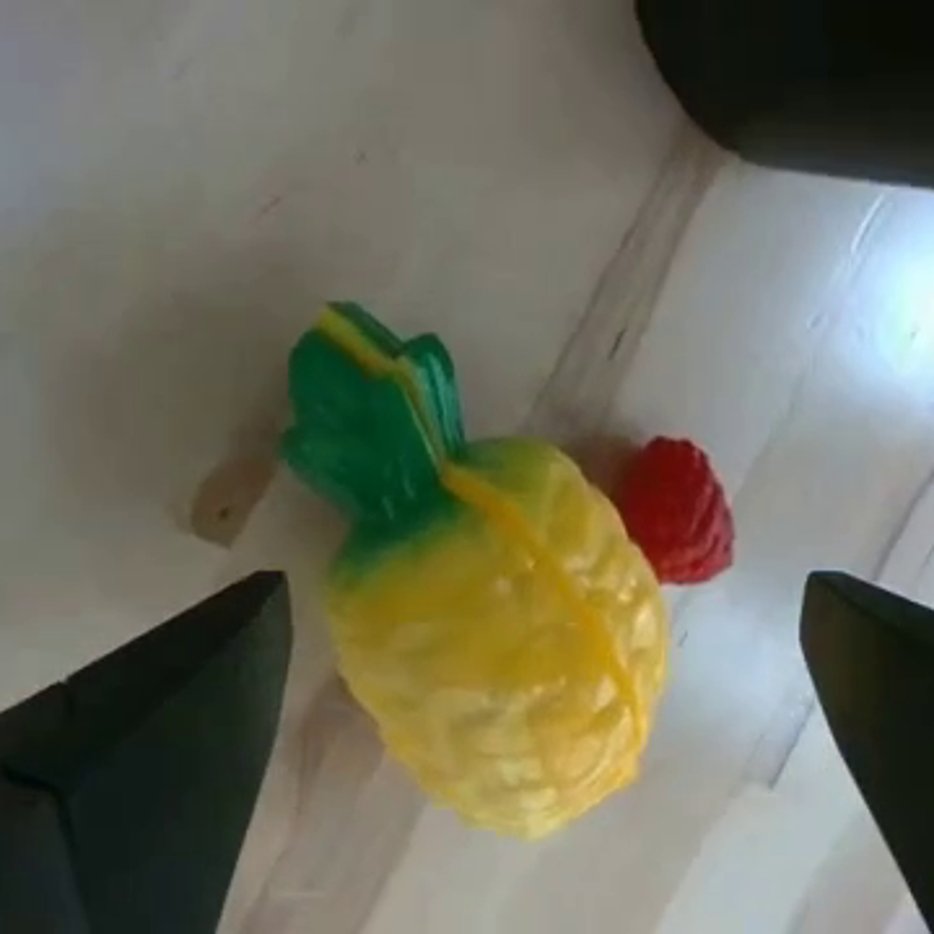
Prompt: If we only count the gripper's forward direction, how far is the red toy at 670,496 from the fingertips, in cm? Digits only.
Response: 4.8

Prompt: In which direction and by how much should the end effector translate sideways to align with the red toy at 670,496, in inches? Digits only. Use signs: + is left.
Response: -0.9

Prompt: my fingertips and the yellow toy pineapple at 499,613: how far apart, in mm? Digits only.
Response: 10

